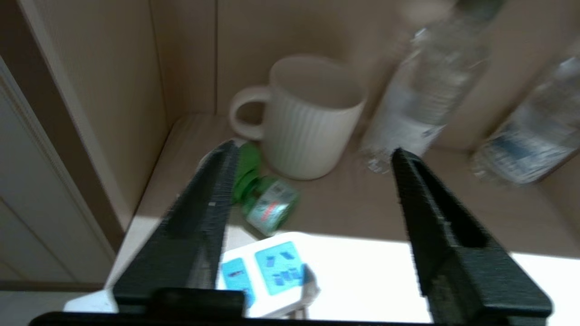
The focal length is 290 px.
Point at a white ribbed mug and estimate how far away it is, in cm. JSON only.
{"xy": [306, 151], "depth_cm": 29.4}
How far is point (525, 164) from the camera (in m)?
0.34
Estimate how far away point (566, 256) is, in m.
0.31
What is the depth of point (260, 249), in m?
0.23
